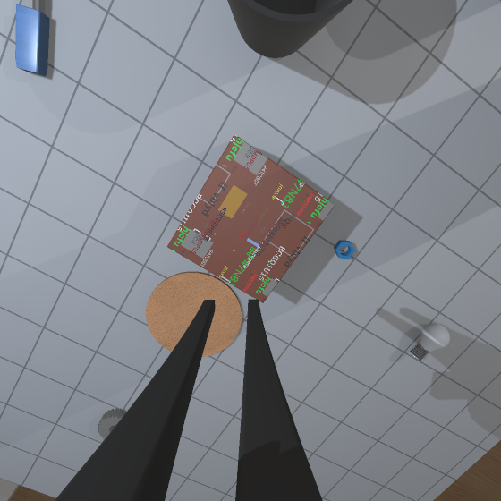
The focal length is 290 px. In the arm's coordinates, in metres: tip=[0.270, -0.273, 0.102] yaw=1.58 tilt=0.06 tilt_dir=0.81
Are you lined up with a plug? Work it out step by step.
Plug: at (32, 37)
Where the gripper would land: (236, 232)
Offset right in the image ≈ -0.148 m
Offset up in the image ≈ 0.145 m
Image right, in the arm's axes = (cos(yaw), sin(yaw)) = (cos(1.58), sin(1.58)) = (-0.009, 1.000)
Image up, in the arm's axes = (-sin(yaw), cos(yaw)) = (-1.000, -0.009)
Move = offset right × image right + offset up × image up = -0.148 × (-0.009, 1.000) + 0.145 × (-1.000, -0.009) = (-0.144, -0.149) m
New position = tip + move = (0.270, -0.273) + (-0.144, -0.149) = (0.126, -0.422) m
Distance to move = √((-0.144)² + (-0.149)²) = 0.207 m
Lined up (within 0.02 m)? 0.207 ≥ 0.02, so no
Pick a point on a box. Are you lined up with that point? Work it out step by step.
Box: at (250, 220)
Where the gripper would land: (236, 232)
Offset right in the image ≈ 0.010 m
Offset up in the image ≈ 0.009 m
Image right, in the arm's axes = (cos(yaw), sin(yaw)) = (cos(1.58), sin(1.58)) = (-0.009, 1.000)
Image up, in the arm's axes = (-sin(yaw), cos(yaw)) = (-1.000, -0.009)
Move = offset right × image right + offset up × image up = 0.010 × (-0.009, 1.000) + 0.009 × (-1.000, -0.009) = (-0.009, 0.010) m
New position = tip + move = (0.270, -0.273) + (-0.009, 0.010) = (0.261, -0.263) m
Distance to move = √((-0.009)² + 0.010²) = 0.013 m
Lined up (within 0.02 m)? 0.013 < 0.02, so yes
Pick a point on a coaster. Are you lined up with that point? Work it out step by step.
Coaster: at (183, 305)
Where the gripper would land: (236, 232)
Offset right in the image ≈ -0.058 m
Offset up in the image ≈ -0.086 m
Image right, in the arm's axes = (cos(yaw), sin(yaw)) = (cos(1.58), sin(1.58)) = (-0.009, 1.000)
Image up, in the arm's axes = (-sin(yaw), cos(yaw)) = (-1.000, -0.009)
Move = offset right × image right + offset up × image up = -0.058 × (-0.009, 1.000) + (-0.086) × (-1.000, -0.009) = (0.087, -0.057) m
New position = tip + move = (0.270, -0.273) + (0.087, -0.057) = (0.357, -0.330) m
Distance to move = √(0.087² + (-0.057)²) = 0.104 m
Lined up (within 0.02 m)? 0.104 ≥ 0.02, so no
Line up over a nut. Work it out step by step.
Nut: at (349, 250)
Where the gripper would land: (236, 232)
Offset right in the image ≈ 0.107 m
Offset up in the image ≈ -0.033 m
Image right, in the arm's axes = (cos(yaw), sin(yaw)) = (cos(1.58), sin(1.58)) = (-0.009, 1.000)
Image up, in the arm's axes = (-sin(yaw), cos(yaw)) = (-1.000, -0.009)
Move = offset right × image right + offset up × image up = 0.107 × (-0.009, 1.000) + (-0.033) × (-1.000, -0.009) = (0.032, 0.107) m
New position = tip + move = (0.270, -0.273) + (0.032, 0.107) = (0.302, -0.166) m
Distance to move = √(0.032² + 0.107²) = 0.112 m
Lined up already (within 0.02 m)? 0.112 ≥ 0.02, so no
